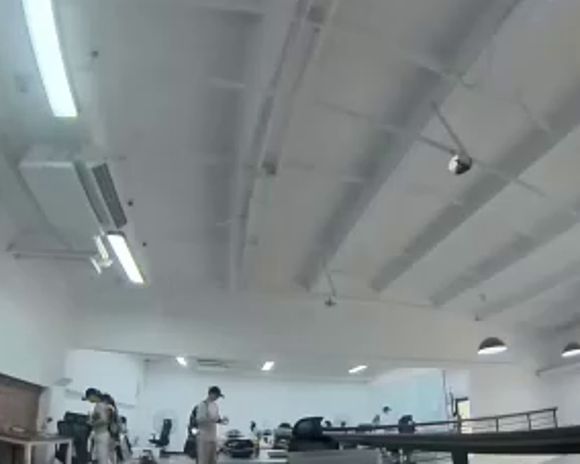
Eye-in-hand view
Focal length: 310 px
**farther from camera: the spot at pixel (x=436, y=291) or the spot at pixel (x=493, y=236)?**
The spot at pixel (x=436, y=291) is more distant.

**closest to cam between the spot at pixel (x=92, y=135) and the spot at pixel (x=380, y=248)?**
The closer one is the spot at pixel (x=92, y=135).

**Report the depth value at the spot at pixel (x=70, y=305).**
The depth is 4.38 meters.

**How far is the spot at pixel (x=92, y=135) located from the spot at pixel (x=493, y=236)?**
Just about 4.96 meters.

**Depth reading at the spot at pixel (x=558, y=246)?**
The camera is 3.74 meters from the spot at pixel (x=558, y=246).

**The spot at pixel (x=380, y=248) is how far from the spot at pixel (x=485, y=252)?**
roughly 1.75 meters

